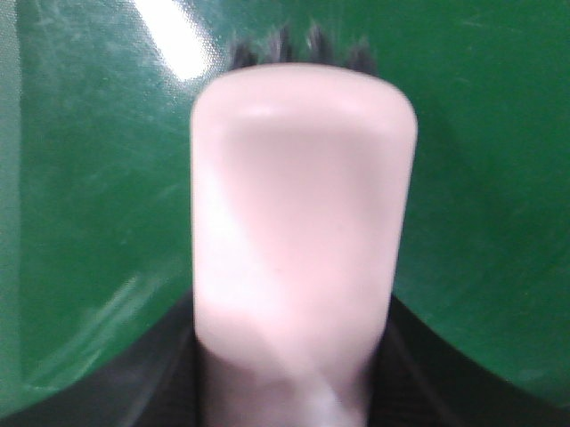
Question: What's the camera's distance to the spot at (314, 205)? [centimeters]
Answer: Estimated at 8.0 centimeters.

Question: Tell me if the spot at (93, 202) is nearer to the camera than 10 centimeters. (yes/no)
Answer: no

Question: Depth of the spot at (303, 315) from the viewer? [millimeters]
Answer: Around 87 millimeters.

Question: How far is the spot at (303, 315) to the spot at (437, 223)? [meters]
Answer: It comes to 0.144 meters.

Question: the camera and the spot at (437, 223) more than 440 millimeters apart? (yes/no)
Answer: no

